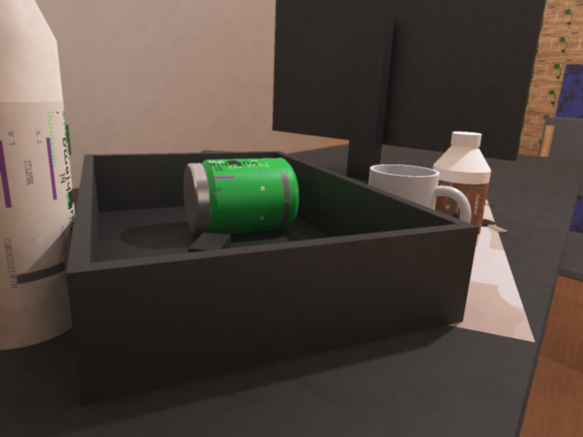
### How far from the camera would you say the jar @ (x=240, y=195) is?
About 44.8cm

### Would you say the point at (x=337, y=8) sits under 190cm away from the camera? True or false?
True

### How much distance separates the camera from the key @ (x=492, y=226)?
About 56.3cm

### is the point at (x=152, y=199) behind the monitor @ (x=404, y=73) depth-wise
True or false?
False

